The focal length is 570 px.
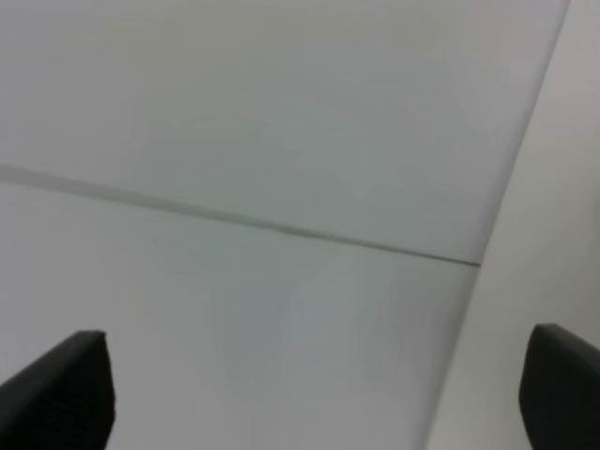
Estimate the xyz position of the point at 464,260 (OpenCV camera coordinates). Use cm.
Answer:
(16.4, 3.3, 58.7)

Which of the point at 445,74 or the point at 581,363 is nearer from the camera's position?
the point at 581,363

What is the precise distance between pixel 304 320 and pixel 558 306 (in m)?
0.23

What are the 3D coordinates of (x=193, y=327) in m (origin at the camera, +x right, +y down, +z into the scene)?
(-0.110, 0.098, 0.564)

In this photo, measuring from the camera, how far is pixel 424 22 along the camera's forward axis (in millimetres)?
546

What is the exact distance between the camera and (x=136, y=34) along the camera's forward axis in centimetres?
52.2

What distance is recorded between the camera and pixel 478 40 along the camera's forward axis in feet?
1.82

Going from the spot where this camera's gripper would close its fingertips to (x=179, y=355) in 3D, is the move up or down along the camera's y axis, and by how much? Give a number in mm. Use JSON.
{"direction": "down", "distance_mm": 96}

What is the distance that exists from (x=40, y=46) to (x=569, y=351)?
0.53 m

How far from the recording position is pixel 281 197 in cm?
55.8

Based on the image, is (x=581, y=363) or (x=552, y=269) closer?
(x=581, y=363)

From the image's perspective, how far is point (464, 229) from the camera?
0.58 m

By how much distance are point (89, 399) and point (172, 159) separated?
0.46 meters

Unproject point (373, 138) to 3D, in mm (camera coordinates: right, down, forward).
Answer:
(67, -89, 558)

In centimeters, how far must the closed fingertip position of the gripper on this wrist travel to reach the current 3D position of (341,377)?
47.3

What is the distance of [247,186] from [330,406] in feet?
0.78

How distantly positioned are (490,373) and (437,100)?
0.27 metres

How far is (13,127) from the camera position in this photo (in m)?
0.53

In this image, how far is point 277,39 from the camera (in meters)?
0.54

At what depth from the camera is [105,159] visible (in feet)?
1.78

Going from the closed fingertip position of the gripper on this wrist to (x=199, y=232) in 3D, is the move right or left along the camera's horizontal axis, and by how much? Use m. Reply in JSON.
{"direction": "left", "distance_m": 0.107}

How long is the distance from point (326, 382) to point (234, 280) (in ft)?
0.46

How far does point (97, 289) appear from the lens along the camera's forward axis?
55.3 centimetres

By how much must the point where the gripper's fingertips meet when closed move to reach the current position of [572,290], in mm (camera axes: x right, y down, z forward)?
(226, 23, 370)
